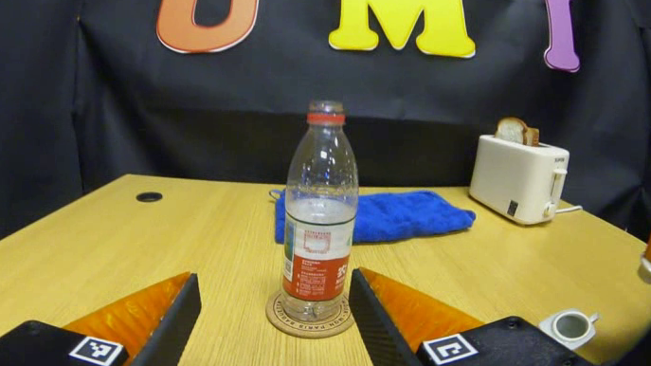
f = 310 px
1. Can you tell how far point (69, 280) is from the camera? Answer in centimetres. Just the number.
22.1
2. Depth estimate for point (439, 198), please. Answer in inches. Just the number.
20.6
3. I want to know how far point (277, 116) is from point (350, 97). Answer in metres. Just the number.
0.150
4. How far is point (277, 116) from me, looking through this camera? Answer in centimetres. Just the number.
57.7
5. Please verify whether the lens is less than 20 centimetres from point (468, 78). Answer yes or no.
No
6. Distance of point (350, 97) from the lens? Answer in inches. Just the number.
22.2
